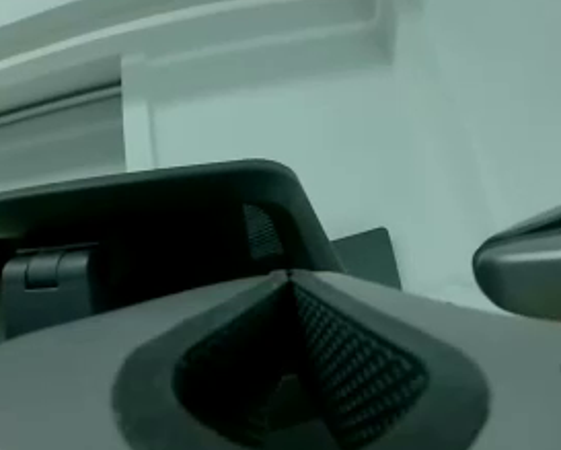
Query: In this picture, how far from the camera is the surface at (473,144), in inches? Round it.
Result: 31 inches
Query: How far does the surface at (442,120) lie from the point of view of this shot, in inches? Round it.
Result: 34 inches
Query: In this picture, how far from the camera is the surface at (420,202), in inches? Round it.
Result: 39 inches
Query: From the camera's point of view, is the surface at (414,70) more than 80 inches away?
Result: No
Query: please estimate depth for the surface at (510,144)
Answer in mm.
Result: 667 millimetres
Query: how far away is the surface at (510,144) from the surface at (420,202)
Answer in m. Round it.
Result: 0.37 metres
